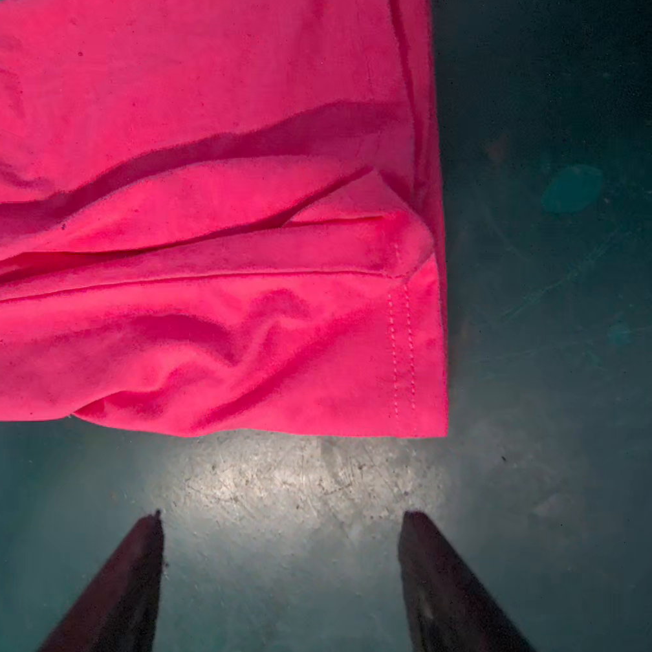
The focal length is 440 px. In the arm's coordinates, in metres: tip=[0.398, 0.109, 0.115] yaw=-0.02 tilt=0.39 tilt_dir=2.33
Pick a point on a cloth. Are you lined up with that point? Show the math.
Cloth: pixel (105, 210)
Spot straight below the gripper: (325, 391)
Error right in the image ≈ -0.095 m
Error up in the image ≈ 0.068 m
Image right, in the arm's axes = (cos(yaw), sin(yaw)) = (cos(-0.02), sin(-0.02)) = (1.000, -0.020)
Image up, in the arm's axes = (-sin(yaw), cos(yaw)) = (0.020, 1.000)
Move = error right × image right + error up × image up = -0.095 × (1.000, -0.020) + 0.068 × (0.020, 1.000) = (-0.094, 0.070) m
Target = tip + move = (0.398, 0.109) + (-0.094, 0.070) = (0.304, 0.179) m
Length of the move = √((-0.094)² + 0.070²) = 0.117 m
Lined up (within 0.02 m)? 0.117 ≥ 0.02, so no
